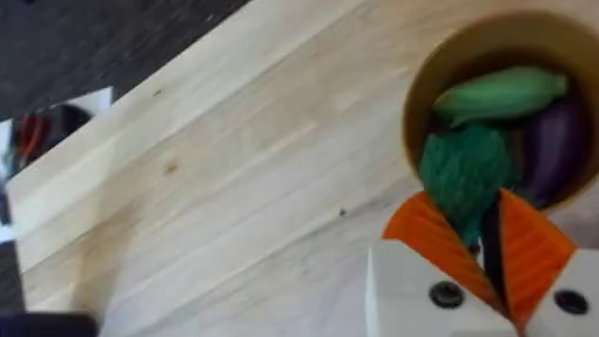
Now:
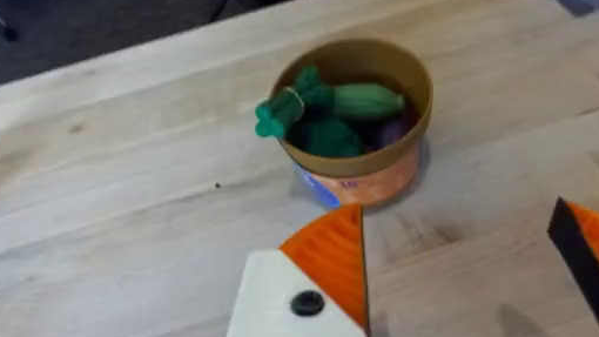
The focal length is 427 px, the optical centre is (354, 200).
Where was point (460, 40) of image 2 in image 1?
out of view
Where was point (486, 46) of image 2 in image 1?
out of view
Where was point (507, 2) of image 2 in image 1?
out of view
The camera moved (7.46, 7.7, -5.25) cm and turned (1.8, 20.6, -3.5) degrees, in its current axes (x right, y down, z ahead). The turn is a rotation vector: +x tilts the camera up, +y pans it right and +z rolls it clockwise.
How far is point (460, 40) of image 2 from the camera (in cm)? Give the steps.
Same point in image 1: out of view, so can't triangulate
Depth by eye ≈ 47.1 cm
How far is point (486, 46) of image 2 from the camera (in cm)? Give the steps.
Same point in image 1: out of view, so can't triangulate
Depth by eye ≈ 47.0 cm
